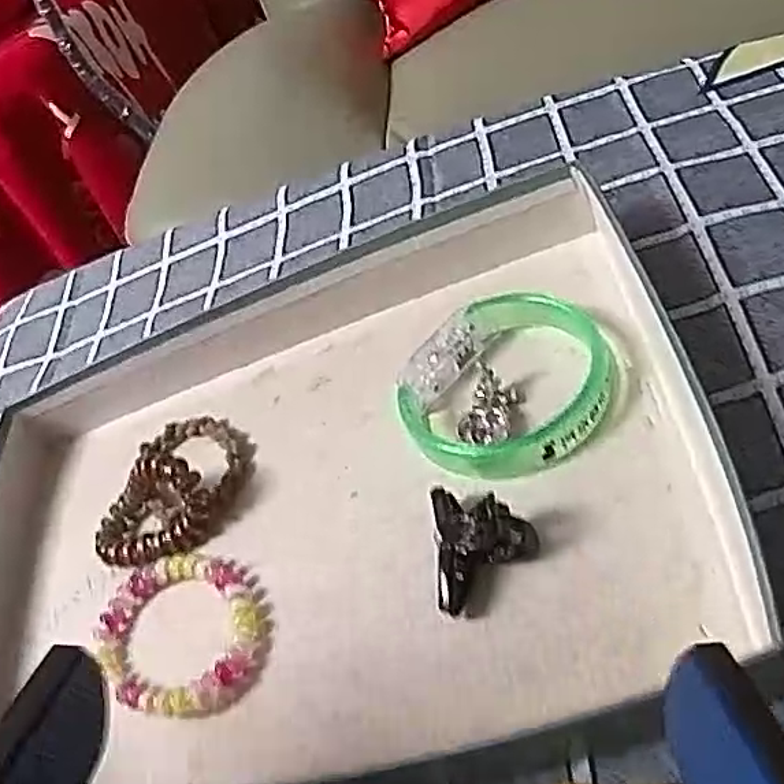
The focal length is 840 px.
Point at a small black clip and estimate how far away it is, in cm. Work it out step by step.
Location: (478, 530)
Endpoints: (439, 552), (537, 545)
Size in the image = √((537 - 439)² + (552 - 545)²) = 98 px
True size ≈ 3.0 cm
Depth = focal length · true size / size in the image = 840 · 3.0 / 98 = 25.7 cm
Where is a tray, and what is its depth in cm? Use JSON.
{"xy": [653, 567], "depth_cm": 23.2}
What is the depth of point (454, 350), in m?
0.30
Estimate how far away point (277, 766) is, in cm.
24.2
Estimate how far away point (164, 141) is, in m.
0.76
